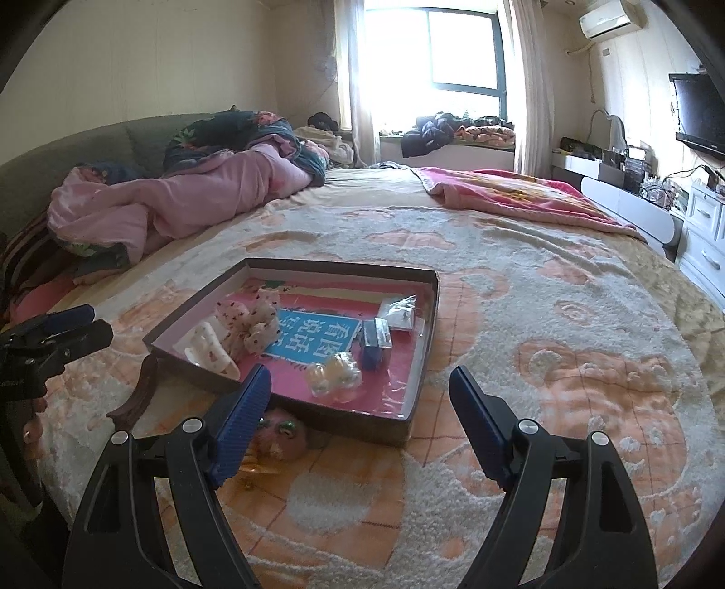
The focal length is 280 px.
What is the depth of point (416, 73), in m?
2.44
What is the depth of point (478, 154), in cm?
232.7
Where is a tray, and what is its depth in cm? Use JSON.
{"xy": [345, 289], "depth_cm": 38.7}
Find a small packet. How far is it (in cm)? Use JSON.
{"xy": [398, 311], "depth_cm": 31.0}
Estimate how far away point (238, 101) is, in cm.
185.3
